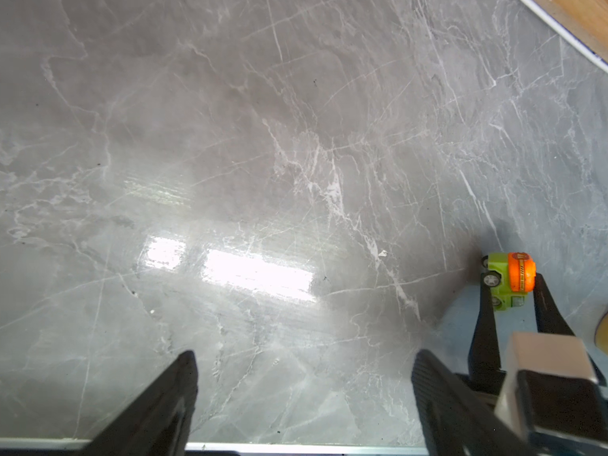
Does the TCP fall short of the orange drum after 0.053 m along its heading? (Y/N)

Y

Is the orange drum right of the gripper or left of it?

right

